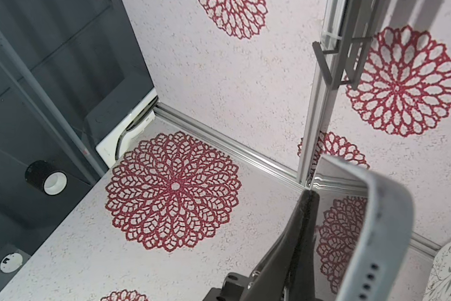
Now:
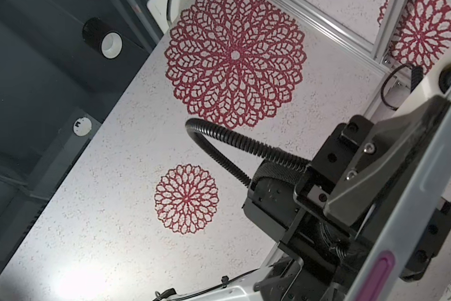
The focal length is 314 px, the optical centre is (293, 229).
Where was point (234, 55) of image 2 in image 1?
[174, 186]
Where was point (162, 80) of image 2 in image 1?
[101, 211]
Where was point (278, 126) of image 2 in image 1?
[217, 244]
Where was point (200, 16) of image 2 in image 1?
[142, 156]
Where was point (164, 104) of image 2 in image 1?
[101, 233]
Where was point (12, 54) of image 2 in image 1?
out of view
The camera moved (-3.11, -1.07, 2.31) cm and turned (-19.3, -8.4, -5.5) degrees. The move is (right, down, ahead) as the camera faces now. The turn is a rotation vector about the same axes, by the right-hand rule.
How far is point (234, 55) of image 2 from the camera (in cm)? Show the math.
Match in image 1: (174, 186)
Lens distortion: small, but non-square pixels can throw off triangulation
Estimated depth ≈ 84.5 cm
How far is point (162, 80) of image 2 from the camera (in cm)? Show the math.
Match in image 1: (101, 211)
Lens distortion: small, but non-square pixels can throw off triangulation
Estimated depth ≈ 84.6 cm
